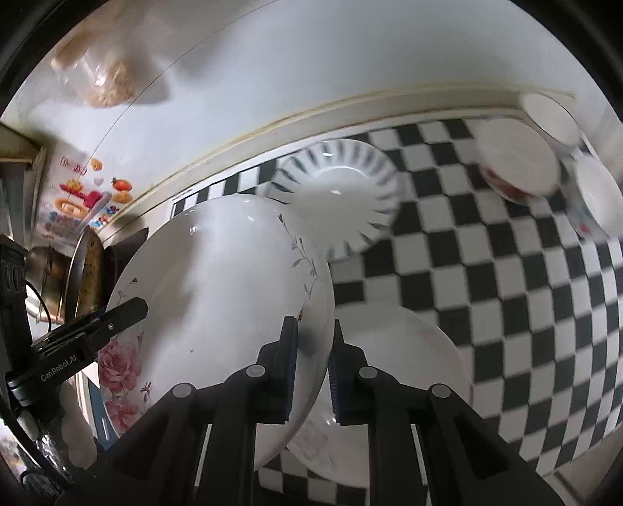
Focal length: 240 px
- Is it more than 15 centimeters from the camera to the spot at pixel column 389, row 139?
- yes
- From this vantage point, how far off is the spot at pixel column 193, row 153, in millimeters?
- 395 millimeters
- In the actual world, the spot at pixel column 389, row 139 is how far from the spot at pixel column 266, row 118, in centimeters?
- 20.0 centimeters
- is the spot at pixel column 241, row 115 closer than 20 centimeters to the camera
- no
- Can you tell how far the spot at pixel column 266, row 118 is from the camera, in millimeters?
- 338 millimeters
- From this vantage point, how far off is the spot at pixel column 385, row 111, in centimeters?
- 30.2 centimeters
